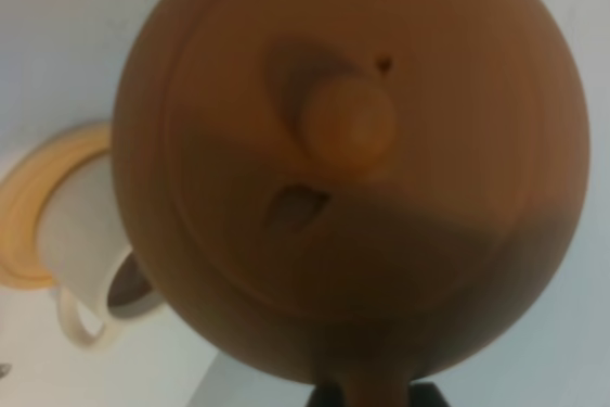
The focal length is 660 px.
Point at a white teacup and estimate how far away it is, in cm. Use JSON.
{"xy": [82, 245], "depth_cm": 21.2}
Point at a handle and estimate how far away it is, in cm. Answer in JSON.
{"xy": [76, 332], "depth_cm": 24.6}
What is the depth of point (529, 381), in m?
0.402
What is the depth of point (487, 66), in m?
0.101
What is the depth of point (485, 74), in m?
0.101
